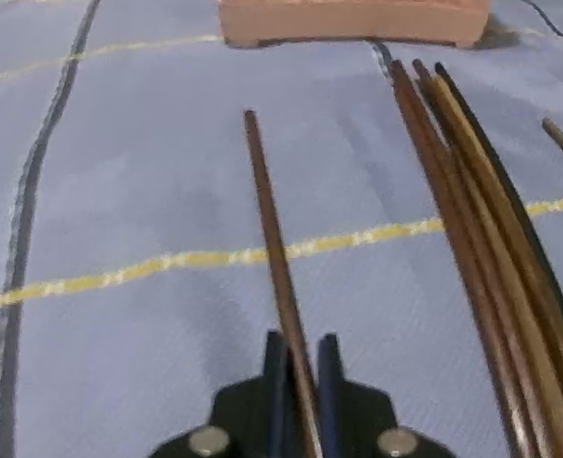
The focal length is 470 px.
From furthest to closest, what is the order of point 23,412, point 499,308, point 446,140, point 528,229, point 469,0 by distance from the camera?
point 469,0 > point 446,140 > point 528,229 > point 499,308 > point 23,412

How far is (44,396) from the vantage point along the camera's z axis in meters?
0.115

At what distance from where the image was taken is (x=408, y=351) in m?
0.129

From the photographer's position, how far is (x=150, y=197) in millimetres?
164

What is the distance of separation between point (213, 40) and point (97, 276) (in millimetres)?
157

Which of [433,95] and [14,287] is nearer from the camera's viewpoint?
[14,287]

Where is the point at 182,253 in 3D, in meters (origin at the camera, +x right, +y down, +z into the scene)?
(-0.031, 0.008, 0.148)

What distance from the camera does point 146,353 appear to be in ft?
0.412

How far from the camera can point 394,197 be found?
16.7 centimetres

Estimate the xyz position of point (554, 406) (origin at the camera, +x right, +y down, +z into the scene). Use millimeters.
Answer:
(76, 49, 110)

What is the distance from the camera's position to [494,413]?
0.380 ft

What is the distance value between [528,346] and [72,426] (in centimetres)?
13.0

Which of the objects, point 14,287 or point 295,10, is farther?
point 295,10

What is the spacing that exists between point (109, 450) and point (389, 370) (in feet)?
0.258

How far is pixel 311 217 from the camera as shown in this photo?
0.160m

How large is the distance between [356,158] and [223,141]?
0.053 meters

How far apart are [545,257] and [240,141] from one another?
123mm

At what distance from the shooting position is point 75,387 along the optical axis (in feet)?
0.387

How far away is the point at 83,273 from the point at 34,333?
0.025 m

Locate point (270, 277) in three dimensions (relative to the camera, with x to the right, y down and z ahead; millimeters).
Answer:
(-3, 15, 143)

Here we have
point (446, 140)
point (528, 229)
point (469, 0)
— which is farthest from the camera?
point (469, 0)

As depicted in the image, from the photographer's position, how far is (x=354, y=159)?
0.589ft

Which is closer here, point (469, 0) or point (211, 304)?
point (211, 304)
